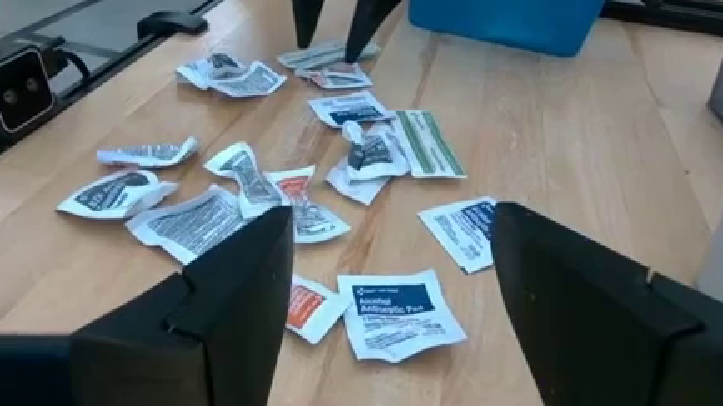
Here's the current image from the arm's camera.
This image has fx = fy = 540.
- vertical gripper-frame offset to the small white packet seen at (400, 321)?
A. 4.3 inches down B. 4.3 inches up
- A.
- From this vantage point, how far off is the small white packet seen at (400, 321)?
A. 9.6 inches B. 15.6 inches C. 25.5 inches
- A.
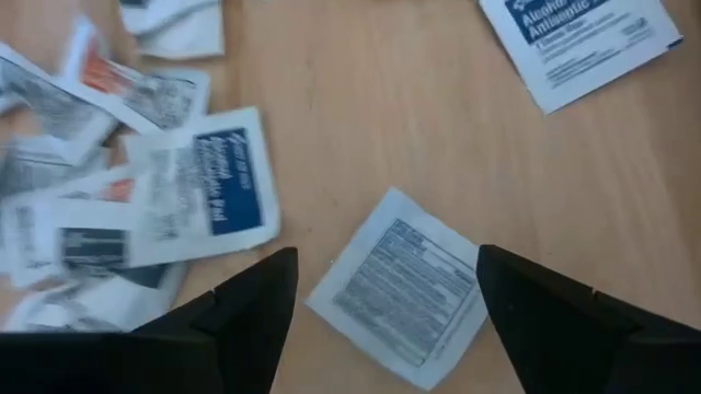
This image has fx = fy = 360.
- vertical gripper-frame offset to the white packet seen at (395, 296) (inches)?
- 0.7 inches down
- From this vantage point, how far off is the white packet seen at (395, 296)?
A. 3.0 inches B. 7.4 inches C. 4.7 inches
- C.
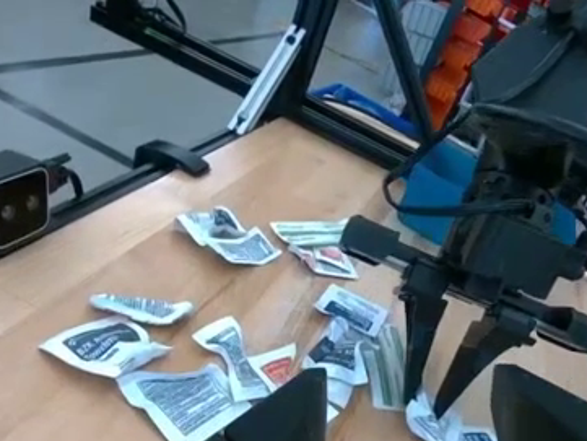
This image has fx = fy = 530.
- From this vantage point, how far off is the small white packet seen at (153, 311)?
A. 41.3 inches B. 18.7 inches C. 12.5 inches D. 27.7 inches
- C.
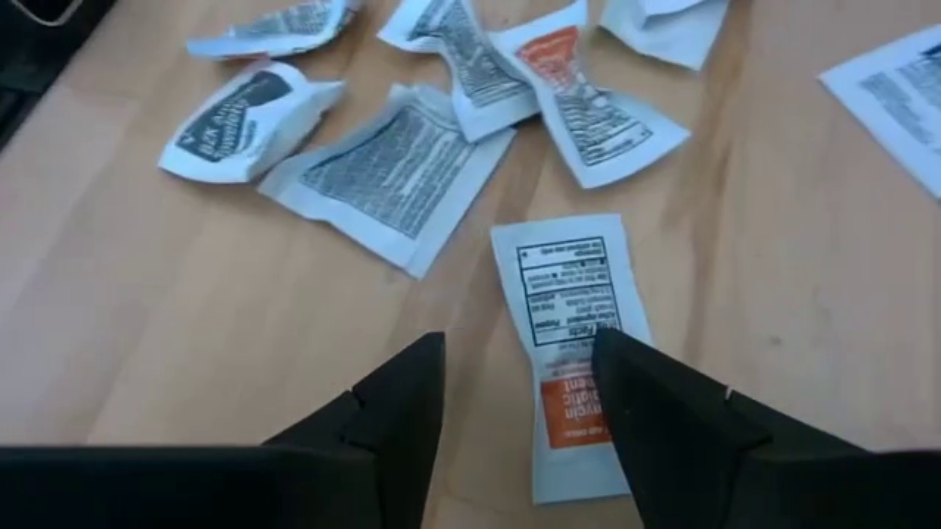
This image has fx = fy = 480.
- From this vantage point, how far off is the white packet seen at (563, 262)?
A. 4.7 inches B. 7.7 inches C. 1.8 inches D. 2.9 inches
- A.
